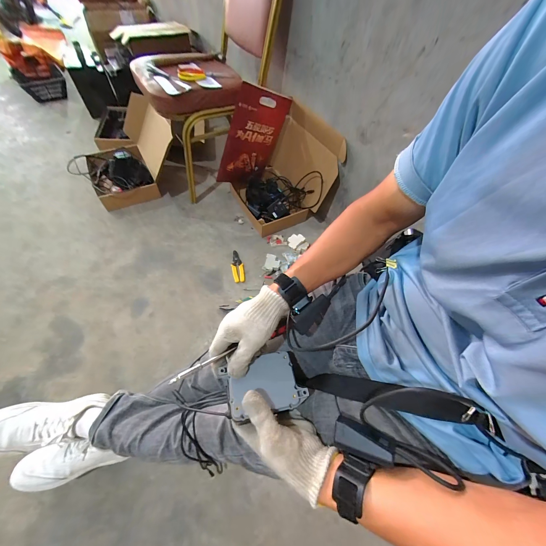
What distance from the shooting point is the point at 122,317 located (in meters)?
0.882

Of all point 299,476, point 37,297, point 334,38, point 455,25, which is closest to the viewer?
point 299,476

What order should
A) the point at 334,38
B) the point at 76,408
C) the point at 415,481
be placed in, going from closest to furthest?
the point at 415,481
the point at 76,408
the point at 334,38

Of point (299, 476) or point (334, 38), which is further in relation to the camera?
point (334, 38)

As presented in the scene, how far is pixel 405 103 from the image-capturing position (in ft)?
2.092

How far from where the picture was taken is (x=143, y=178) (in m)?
1.297

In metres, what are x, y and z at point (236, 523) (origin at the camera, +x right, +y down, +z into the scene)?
(-0.096, 0.656, 0.615)

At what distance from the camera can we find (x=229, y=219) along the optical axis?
1.230 metres

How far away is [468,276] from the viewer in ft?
0.708

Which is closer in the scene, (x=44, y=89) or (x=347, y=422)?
(x=347, y=422)

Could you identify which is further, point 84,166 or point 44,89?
point 44,89

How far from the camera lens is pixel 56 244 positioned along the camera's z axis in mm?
1037

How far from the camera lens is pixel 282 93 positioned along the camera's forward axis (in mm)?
1028

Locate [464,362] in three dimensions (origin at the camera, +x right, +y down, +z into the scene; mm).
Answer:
(184, 86, 226)

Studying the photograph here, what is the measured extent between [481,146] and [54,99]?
2856 mm

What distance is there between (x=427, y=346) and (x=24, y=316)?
1.252 metres

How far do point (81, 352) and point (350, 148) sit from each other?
1196mm

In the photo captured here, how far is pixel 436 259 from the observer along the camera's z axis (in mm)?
249

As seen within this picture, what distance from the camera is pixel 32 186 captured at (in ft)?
3.939

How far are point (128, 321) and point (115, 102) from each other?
2.046 metres

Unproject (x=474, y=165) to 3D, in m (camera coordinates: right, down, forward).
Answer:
(0.177, -0.095, 0.207)

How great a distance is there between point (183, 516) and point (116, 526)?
16.5cm

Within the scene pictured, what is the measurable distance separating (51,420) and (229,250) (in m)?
0.786
